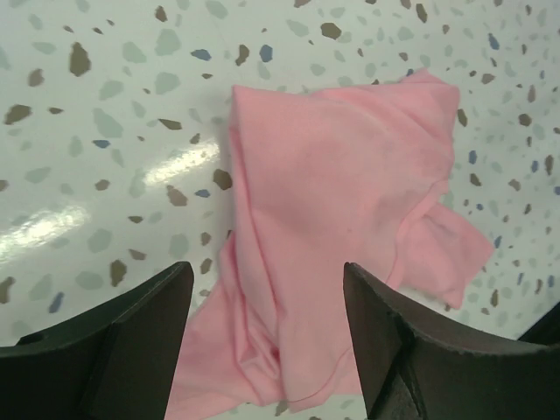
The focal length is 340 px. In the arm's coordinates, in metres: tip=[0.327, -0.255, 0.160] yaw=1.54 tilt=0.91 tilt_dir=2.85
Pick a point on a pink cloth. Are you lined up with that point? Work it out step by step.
Pink cloth: pixel (341, 170)
Going straight down, the gripper lands at: (218, 246)
Gap right in the picture ~ 0.090 m
Gap up in the picture ~ 0.063 m
Picture right, in the arm's axes = (cos(yaw), sin(yaw)) = (cos(1.54), sin(1.54)) = (0.031, 1.000)
Picture up, in the arm's axes = (-sin(yaw), cos(yaw)) = (-1.000, 0.031)
Move = gap right * picture right + gap up * picture up = 0.090 * (0.031, 1.000) + 0.063 * (-1.000, 0.031) = (-0.060, 0.092) m
Goal = tip + move = (0.327, -0.255) + (-0.060, 0.092) = (0.267, -0.163) m
Distance to move = sqrt((-0.060)**2 + 0.092**2) = 0.110 m
Lined up (within 0.02 m)? 0.110 >= 0.02, so no
